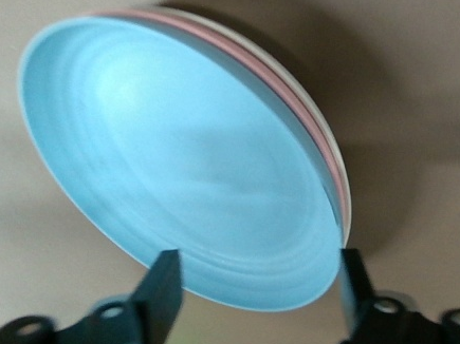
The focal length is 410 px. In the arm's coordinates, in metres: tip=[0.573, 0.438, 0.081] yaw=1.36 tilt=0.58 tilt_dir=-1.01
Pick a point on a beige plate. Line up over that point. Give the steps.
Beige plate: pixel (330, 140)
Where the gripper would land: (307, 191)
Error right in the image ≈ 0.013 m
Error up in the image ≈ 0.036 m
Image right, in the arm's axes = (cos(yaw), sin(yaw)) = (cos(1.36), sin(1.36)) = (0.209, 0.978)
Image up, in the arm's axes = (-sin(yaw), cos(yaw)) = (-0.978, 0.209)
Move = error right × image right + error up × image up = 0.013 × (0.209, 0.978) + 0.036 × (-0.978, 0.209) = (-0.032, 0.020) m
Goal = tip + move = (0.573, 0.438) + (-0.032, 0.020) = (0.541, 0.458) m
Distance to move = √((-0.032)² + 0.020²) = 0.038 m
Lined up before the move (within 0.02 m)? 0.038 ≥ 0.02, so no
